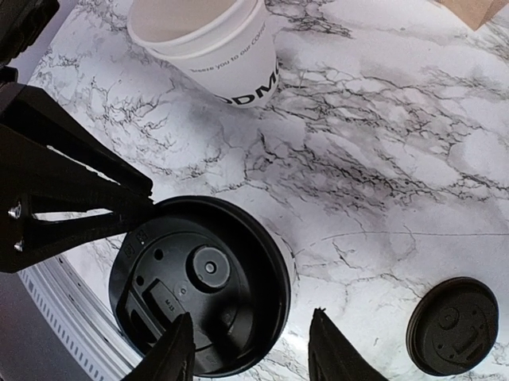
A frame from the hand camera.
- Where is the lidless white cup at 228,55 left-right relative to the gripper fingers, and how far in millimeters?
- 12 mm to the left
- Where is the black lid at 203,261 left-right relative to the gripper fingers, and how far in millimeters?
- 18 mm to the left
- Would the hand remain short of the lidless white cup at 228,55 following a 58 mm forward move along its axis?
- yes
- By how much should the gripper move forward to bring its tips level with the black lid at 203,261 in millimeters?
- about 20 mm
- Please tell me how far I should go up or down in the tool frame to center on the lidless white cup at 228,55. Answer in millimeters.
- 93 mm up
